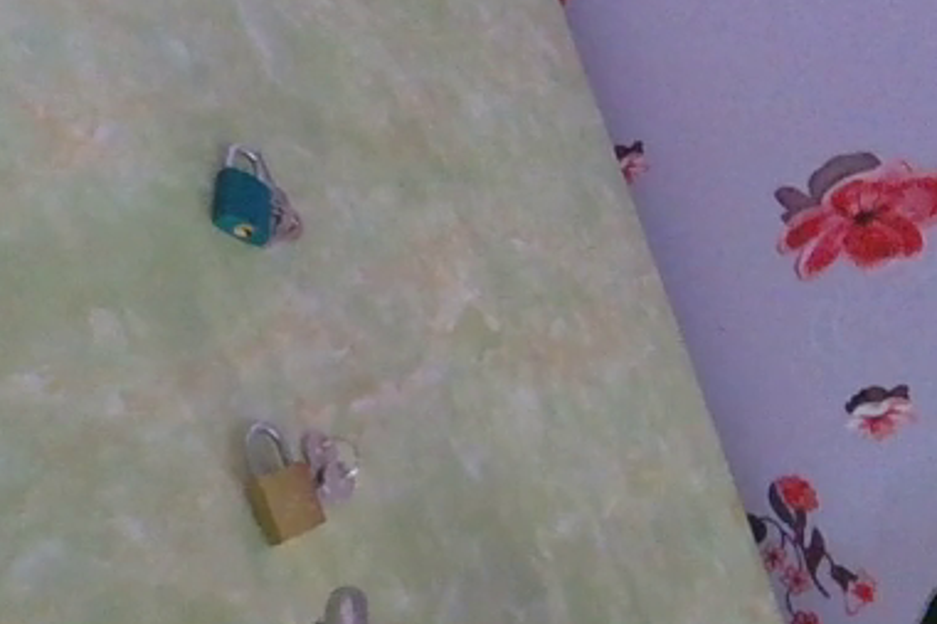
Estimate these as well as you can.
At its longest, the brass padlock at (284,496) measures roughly 4.3 cm.
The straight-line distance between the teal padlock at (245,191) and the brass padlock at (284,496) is 12.4 cm.
